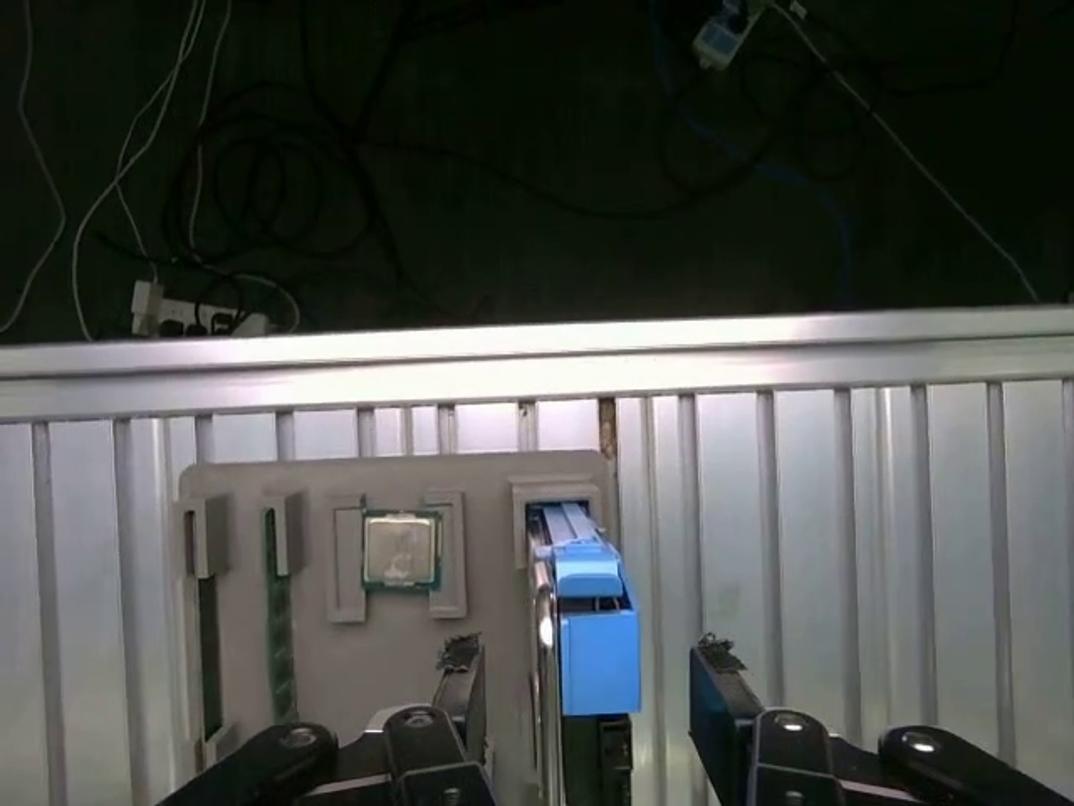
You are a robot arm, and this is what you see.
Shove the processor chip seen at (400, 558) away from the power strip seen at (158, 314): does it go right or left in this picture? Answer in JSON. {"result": "right"}
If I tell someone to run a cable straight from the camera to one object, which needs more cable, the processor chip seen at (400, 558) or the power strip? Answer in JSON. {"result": "the power strip"}
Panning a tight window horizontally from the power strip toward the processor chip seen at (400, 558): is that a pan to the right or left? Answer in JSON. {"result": "right"}
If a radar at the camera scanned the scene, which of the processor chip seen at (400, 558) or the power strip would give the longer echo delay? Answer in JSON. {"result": "the power strip"}
